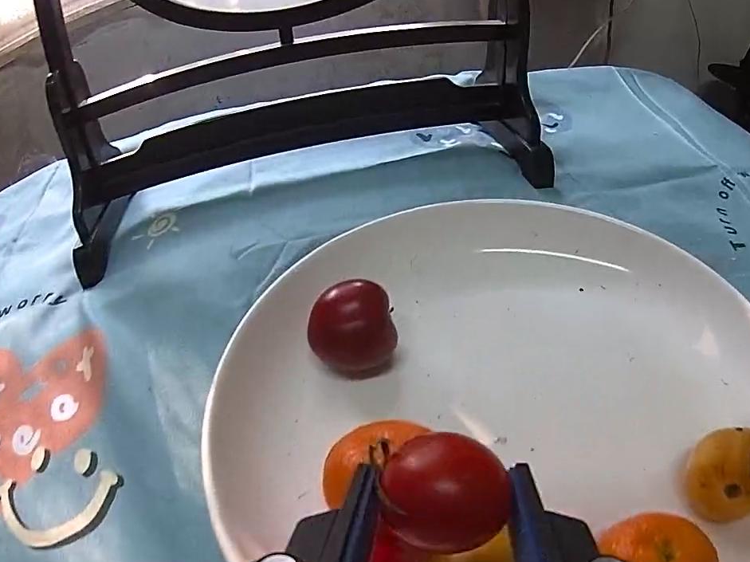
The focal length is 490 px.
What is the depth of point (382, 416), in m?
0.205
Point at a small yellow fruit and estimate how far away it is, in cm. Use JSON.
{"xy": [734, 465], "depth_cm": 15.2}
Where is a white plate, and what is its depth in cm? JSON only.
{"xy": [561, 336], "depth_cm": 23.6}
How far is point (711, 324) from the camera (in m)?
0.228
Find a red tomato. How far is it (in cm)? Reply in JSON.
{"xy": [446, 487], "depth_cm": 10.3}
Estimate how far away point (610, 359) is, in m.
0.227
